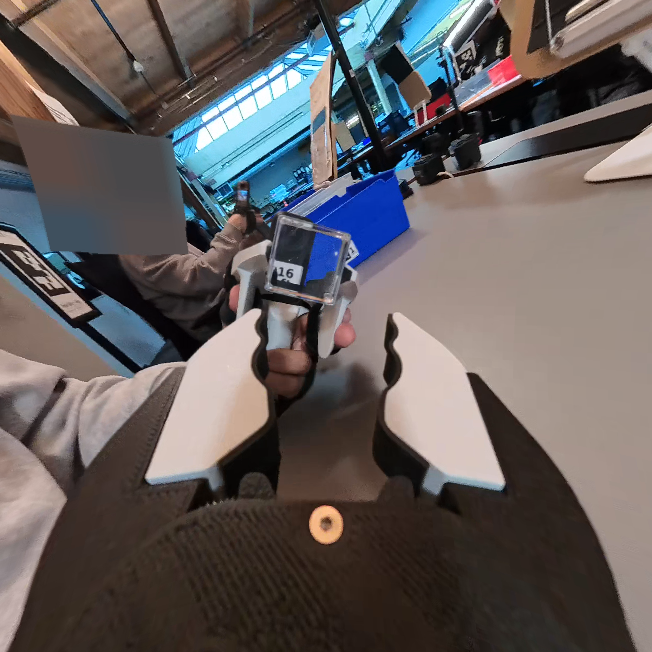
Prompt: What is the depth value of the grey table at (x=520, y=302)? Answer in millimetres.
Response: 231 millimetres, roughly.

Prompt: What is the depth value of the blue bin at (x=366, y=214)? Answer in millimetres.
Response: 482 millimetres, roughly.

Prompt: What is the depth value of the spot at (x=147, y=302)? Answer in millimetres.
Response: 1104 millimetres, roughly.

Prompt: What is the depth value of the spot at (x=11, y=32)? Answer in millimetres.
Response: 2733 millimetres, roughly.

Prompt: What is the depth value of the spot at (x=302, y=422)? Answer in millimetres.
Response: 257 millimetres, roughly.

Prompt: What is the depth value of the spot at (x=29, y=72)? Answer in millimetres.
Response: 3206 millimetres, roughly.

